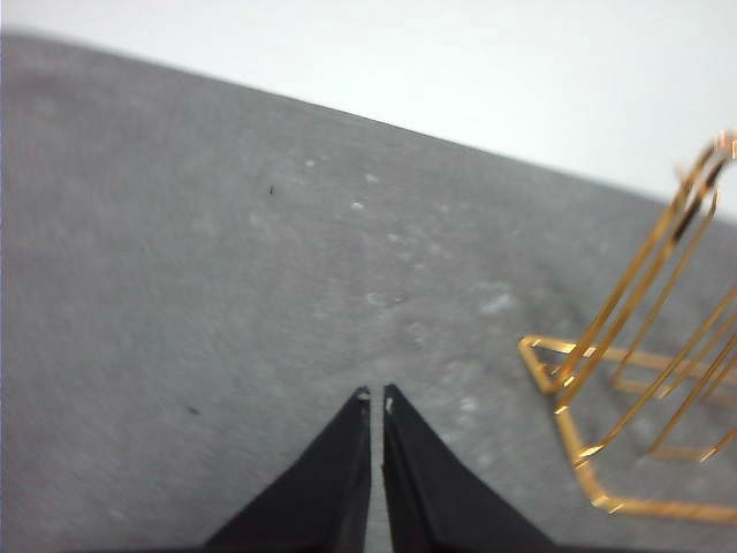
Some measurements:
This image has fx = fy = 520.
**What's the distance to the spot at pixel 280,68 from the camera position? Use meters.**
0.664 meters.

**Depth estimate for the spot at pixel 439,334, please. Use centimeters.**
36.1 centimeters.

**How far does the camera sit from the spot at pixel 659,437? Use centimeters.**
33.7 centimeters.

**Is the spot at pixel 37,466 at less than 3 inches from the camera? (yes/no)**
No.

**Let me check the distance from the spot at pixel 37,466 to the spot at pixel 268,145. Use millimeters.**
388 millimeters.

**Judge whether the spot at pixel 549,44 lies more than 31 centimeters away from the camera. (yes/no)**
Yes.

